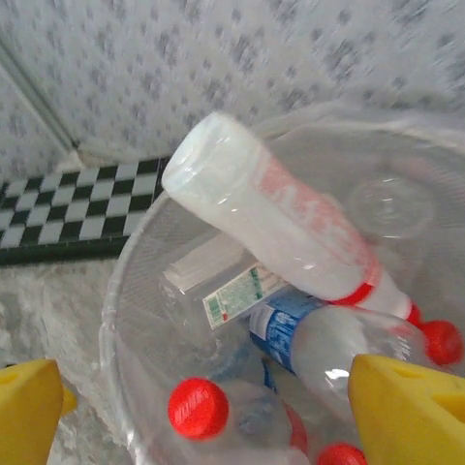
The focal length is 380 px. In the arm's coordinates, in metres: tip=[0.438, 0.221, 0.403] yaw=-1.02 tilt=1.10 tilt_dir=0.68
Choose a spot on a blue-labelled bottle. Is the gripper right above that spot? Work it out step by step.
Blue-labelled bottle: at (326, 339)
Where the gripper would land: (269, 446)
Gap right in the image ≈ 0.041 m
Gap up in the image ≈ 0.058 m
Image right, in the arm's axes = (cos(yaw), sin(yaw)) = (cos(-1.02), sin(-1.02)) = (0.523, -0.852)
Image up, in the arm's axes = (-sin(yaw), cos(yaw)) = (0.852, 0.523)
Move = gap right · image right + gap up · image up = 0.041 · (0.523, -0.852) + 0.058 · (0.852, 0.523) = (0.071, -0.005) m
Target = tip + move = (0.438, 0.221) + (0.071, -0.005) = (0.509, 0.216) m
Length of the move = √(0.071² + (-0.005)²) = 0.071 m
Lined up (within 0.02 m)? 0.071 ≥ 0.02, so no
